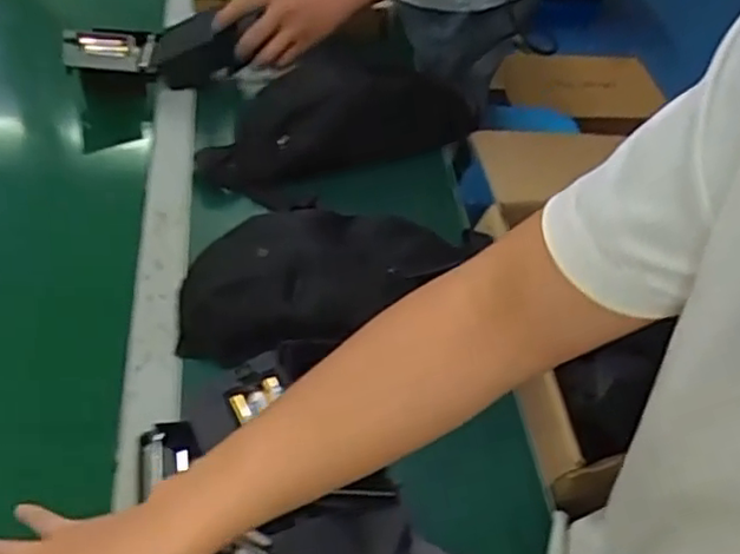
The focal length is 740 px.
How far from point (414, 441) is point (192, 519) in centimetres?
12.6

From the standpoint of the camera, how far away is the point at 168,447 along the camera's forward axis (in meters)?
0.559

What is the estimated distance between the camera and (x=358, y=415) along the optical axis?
399mm

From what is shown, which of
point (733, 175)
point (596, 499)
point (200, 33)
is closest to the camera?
point (733, 175)

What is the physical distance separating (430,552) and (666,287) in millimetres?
311

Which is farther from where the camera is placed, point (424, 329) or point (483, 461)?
point (483, 461)

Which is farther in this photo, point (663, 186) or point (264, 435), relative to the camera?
point (264, 435)

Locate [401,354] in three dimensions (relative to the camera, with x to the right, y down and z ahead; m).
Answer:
(0.017, 0.041, 0.396)

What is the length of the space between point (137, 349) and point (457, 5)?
63.1cm

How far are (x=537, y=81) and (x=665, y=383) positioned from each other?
1.452 metres

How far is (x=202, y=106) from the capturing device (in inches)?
36.27

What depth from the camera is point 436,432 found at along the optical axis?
1.364 feet

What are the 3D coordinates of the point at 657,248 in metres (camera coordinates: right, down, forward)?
(0.121, -0.012, 0.322)

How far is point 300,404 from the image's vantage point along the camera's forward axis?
0.409 metres

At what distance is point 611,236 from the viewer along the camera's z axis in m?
0.339

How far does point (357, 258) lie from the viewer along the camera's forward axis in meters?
0.650

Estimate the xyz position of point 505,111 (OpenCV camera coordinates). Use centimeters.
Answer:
(26.3, -32.3, 146.7)

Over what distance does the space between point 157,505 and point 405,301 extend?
0.581 feet

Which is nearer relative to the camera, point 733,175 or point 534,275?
point 733,175

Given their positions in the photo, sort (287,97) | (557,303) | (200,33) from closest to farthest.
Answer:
(557,303) < (287,97) < (200,33)

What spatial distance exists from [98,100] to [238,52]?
17.7 cm

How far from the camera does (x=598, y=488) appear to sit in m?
0.575

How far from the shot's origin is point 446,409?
40.7 cm
